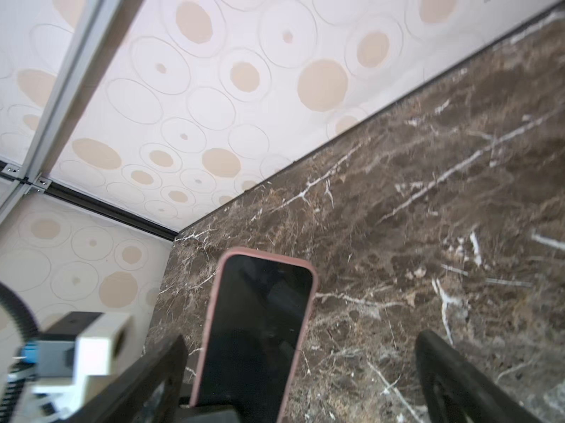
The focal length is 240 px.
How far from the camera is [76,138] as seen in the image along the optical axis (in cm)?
62.4

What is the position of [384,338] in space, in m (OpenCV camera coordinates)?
(0.137, 0.158, 0.307)

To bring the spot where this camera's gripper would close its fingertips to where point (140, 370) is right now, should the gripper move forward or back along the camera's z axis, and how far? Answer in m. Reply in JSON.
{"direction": "back", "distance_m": 0.019}

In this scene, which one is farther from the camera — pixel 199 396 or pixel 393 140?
pixel 393 140

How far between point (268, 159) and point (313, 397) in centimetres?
50.1

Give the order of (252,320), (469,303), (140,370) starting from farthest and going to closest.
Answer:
1. (469,303)
2. (252,320)
3. (140,370)

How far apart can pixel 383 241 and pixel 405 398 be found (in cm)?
18.5

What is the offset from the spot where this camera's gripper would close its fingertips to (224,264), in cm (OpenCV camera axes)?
(-4.7, -1.4, 7.9)

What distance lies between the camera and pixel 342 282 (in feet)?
1.25

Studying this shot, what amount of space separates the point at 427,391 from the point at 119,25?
22.97 inches

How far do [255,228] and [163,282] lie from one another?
43.9cm

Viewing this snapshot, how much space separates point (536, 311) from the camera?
0.22 metres

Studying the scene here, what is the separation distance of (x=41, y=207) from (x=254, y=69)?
0.73 m

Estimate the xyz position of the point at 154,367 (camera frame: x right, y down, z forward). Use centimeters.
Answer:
(-4.0, 4.6, 7.9)

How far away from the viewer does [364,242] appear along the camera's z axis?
381mm

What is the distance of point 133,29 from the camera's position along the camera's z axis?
1.381ft

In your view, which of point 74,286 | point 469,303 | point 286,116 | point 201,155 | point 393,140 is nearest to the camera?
point 469,303

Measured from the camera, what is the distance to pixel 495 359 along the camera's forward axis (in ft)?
0.75

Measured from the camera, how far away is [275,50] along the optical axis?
43.5 cm

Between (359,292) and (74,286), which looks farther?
(74,286)

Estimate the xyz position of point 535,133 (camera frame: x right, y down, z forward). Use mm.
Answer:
(324, -93, 277)

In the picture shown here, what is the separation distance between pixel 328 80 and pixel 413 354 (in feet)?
1.51

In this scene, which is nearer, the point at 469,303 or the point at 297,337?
the point at 297,337

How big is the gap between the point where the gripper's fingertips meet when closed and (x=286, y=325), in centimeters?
9.5

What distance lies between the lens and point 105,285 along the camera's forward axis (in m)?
0.78

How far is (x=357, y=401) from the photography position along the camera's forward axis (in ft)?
0.98

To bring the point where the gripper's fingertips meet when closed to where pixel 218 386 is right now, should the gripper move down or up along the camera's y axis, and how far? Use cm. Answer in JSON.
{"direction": "down", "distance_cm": 8.1}
